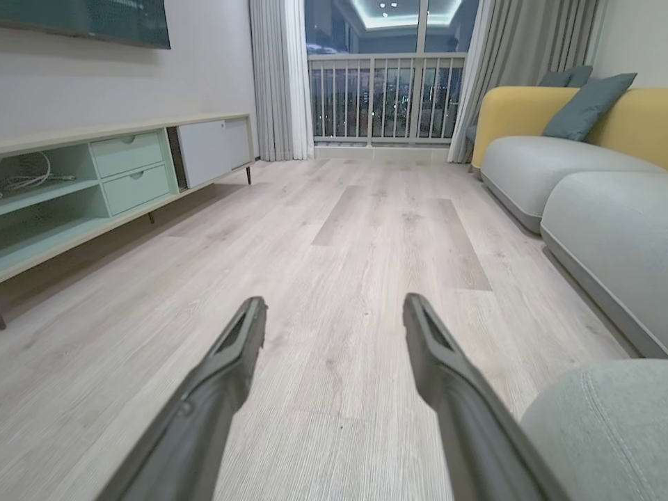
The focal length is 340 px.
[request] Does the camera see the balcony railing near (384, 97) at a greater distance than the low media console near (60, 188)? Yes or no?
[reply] Yes.
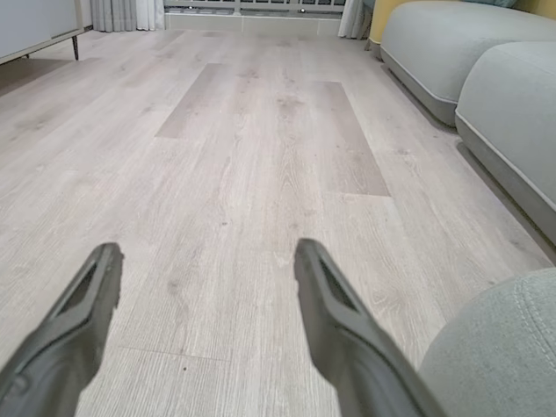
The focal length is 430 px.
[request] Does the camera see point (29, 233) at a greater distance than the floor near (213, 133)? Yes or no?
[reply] No.
